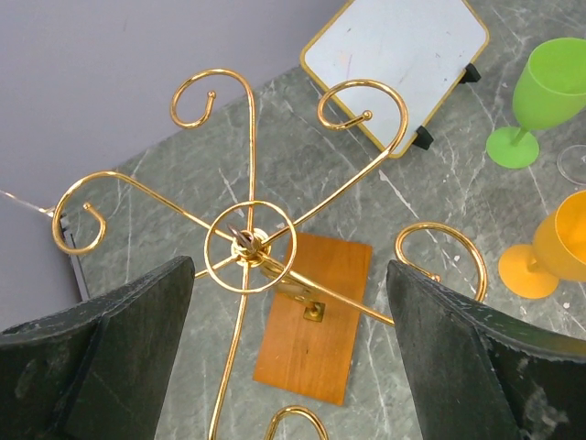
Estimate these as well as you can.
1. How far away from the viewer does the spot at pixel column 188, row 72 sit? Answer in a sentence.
In this image, the depth of the spot at pixel column 188, row 72 is roughly 57.8 cm.
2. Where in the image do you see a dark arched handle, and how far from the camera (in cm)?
I can't answer that: there isn't a dark arched handle in the photo.
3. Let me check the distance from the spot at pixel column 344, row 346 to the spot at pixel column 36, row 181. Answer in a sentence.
The estimated distance from the spot at pixel column 36, row 181 to the spot at pixel column 344, row 346 is 56.8 cm.
